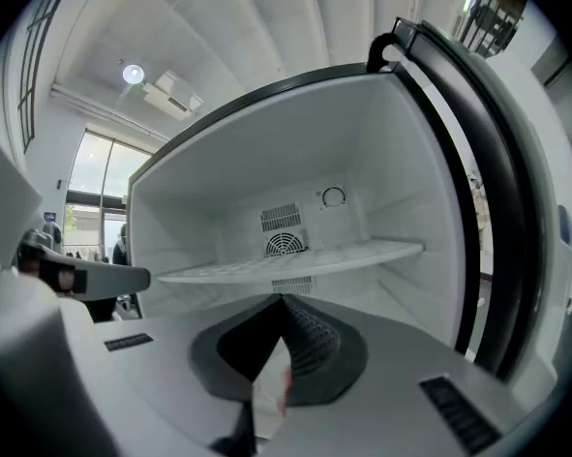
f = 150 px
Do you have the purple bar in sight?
No.
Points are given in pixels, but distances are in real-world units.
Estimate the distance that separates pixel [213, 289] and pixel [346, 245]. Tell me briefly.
approx 302 mm
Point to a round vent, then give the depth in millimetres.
[285, 242], 307 mm
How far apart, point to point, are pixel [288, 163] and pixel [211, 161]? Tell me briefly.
Looks like 115 mm.
